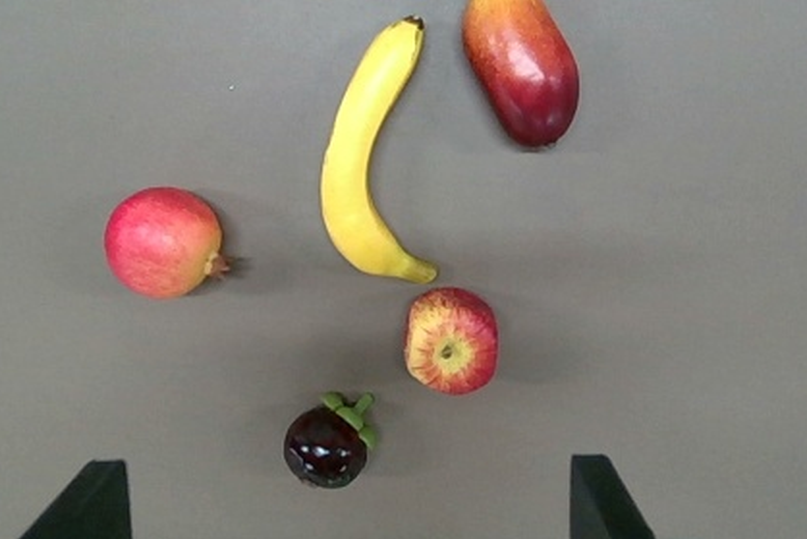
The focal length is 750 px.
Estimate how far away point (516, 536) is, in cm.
59.0
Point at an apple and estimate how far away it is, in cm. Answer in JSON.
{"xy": [454, 329], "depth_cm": 50.2}
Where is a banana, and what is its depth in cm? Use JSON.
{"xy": [360, 232], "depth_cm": 52.7}
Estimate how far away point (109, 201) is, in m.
0.56
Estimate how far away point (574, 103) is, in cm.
49.6
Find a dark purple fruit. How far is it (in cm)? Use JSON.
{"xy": [329, 439], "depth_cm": 53.1}
